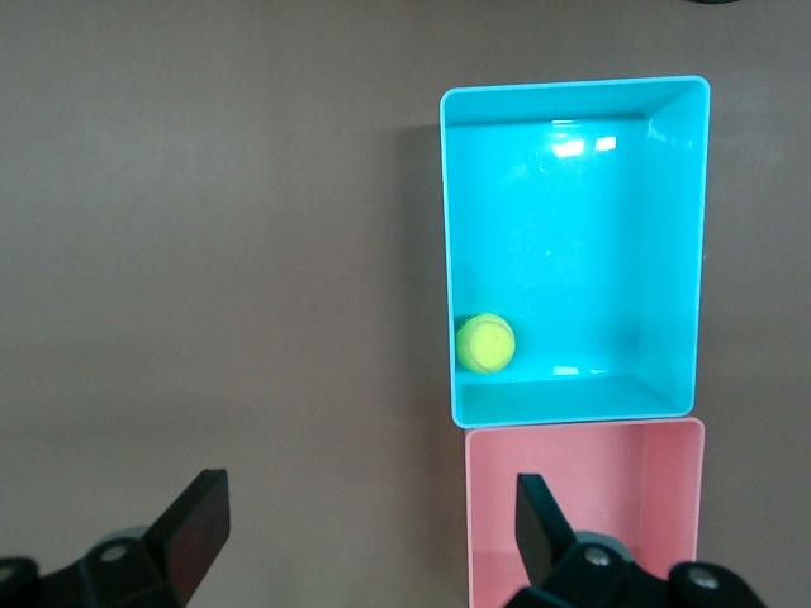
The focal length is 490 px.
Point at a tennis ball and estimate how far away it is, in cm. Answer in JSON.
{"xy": [485, 341], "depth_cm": 52.3}
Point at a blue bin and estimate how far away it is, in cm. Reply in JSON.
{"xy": [575, 180], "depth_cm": 55.0}
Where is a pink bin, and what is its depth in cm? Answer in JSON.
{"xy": [624, 480], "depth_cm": 60.9}
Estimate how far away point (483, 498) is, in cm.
61.4
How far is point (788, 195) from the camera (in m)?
0.55
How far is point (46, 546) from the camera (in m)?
0.63
